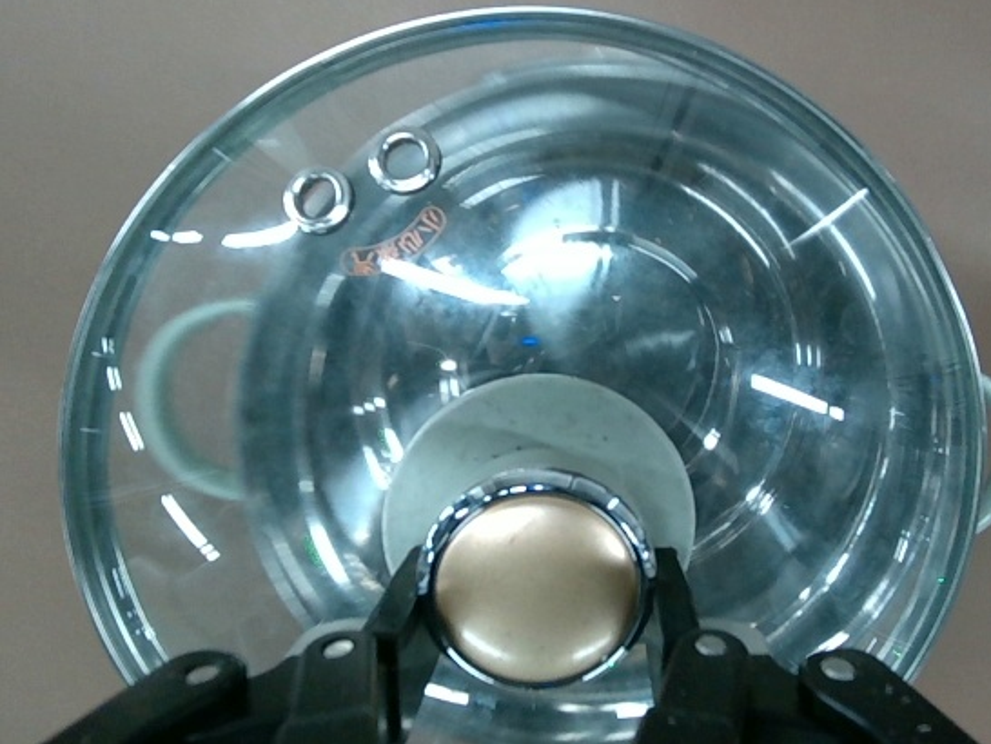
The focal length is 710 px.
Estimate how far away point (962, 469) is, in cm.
21.4
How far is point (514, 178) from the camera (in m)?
0.22
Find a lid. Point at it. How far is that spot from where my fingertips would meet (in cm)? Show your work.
Where the fingertips would meet: pixel (542, 585), depth ≈ 16.4 cm
Lid: pixel (465, 202), depth ≈ 22.0 cm
Forward = object depth - fingertip depth = 22.0 - 16.4 = 5.6 cm
Right of the fingertips ≈ -2.7 cm
Down from the fingertips ≈ -9.9 cm
Total distance = √(forward² + right² + down²) = √(5.6² + (-2.7)² + (-9.9)²) = 11.7 cm
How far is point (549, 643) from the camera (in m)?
0.14
